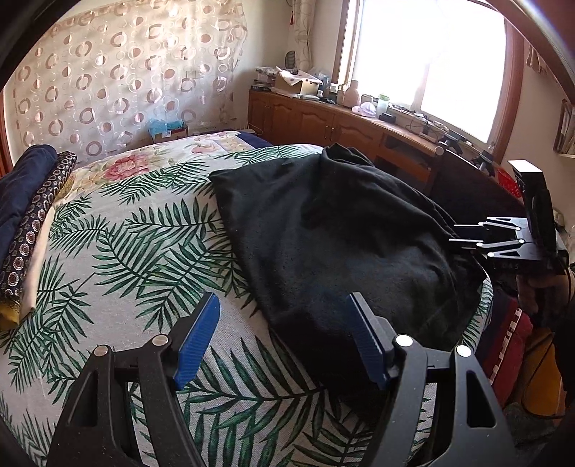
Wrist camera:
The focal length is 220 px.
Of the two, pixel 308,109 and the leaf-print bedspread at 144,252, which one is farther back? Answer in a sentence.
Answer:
Between pixel 308,109 and the leaf-print bedspread at 144,252, the greater distance from the camera belongs to pixel 308,109.
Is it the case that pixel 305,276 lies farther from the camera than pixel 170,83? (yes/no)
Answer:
No
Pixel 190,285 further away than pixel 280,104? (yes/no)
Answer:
No
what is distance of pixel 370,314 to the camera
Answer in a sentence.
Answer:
Pixel 370,314 sits 0.090 m from the camera.
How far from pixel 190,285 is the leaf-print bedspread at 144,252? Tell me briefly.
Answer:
Straight-line distance, the leaf-print bedspread at 144,252 to pixel 190,285: 0.070 m.
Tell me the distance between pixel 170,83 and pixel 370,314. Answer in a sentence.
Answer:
Pixel 170,83 and pixel 370,314 sit about 2.075 m from each other.
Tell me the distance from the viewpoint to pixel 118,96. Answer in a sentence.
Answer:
Pixel 118,96 is at a depth of 1.105 m.
